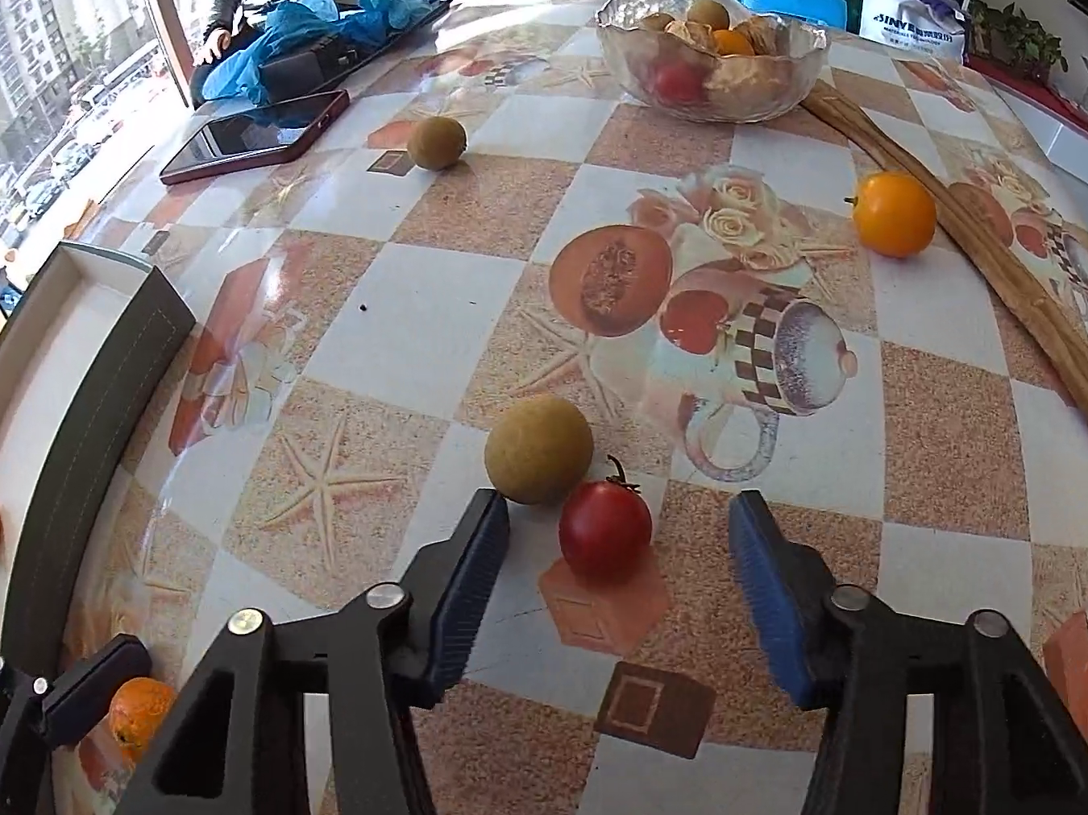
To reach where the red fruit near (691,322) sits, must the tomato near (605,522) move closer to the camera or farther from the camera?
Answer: Farther.
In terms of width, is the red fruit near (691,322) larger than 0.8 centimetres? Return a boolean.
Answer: True
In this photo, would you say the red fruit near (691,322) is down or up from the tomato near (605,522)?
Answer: Up.
